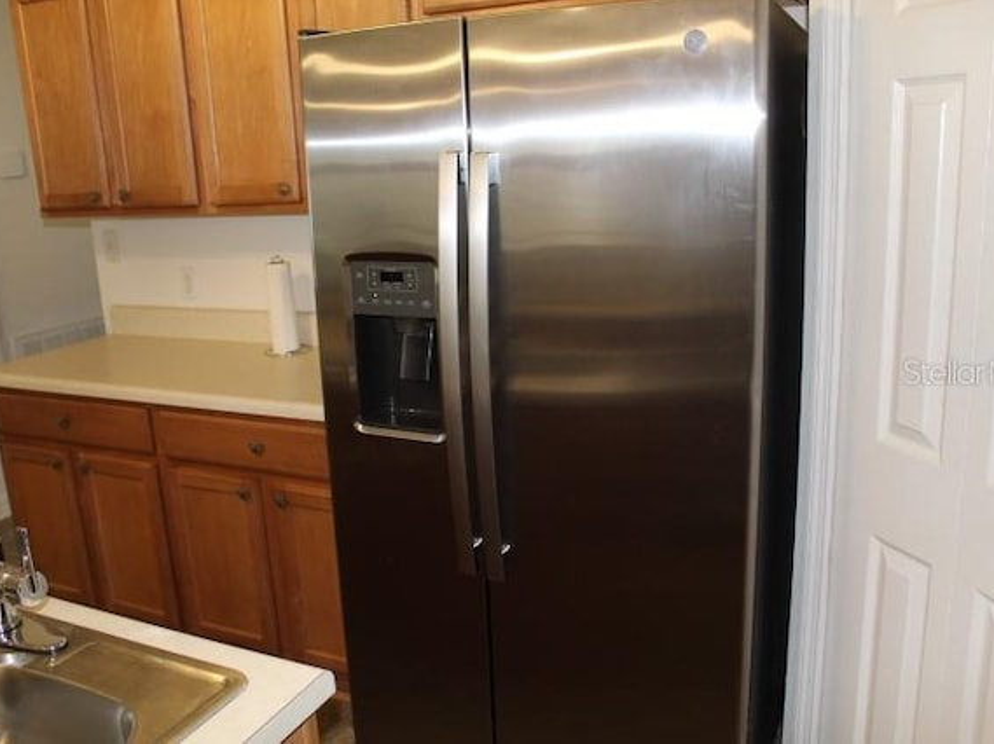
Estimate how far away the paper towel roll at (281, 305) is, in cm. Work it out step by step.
Endpoints: (280, 256), (286, 355)
Real span ≈ 31.0 cm
Span in pixels = √((286 - 280)² + (355 - 256)²) = 99 px
Focal length ≈ 890 px
Distance = focal length × real span / span in pixels = 890 × 31.0 / 99 = 278.7 cm
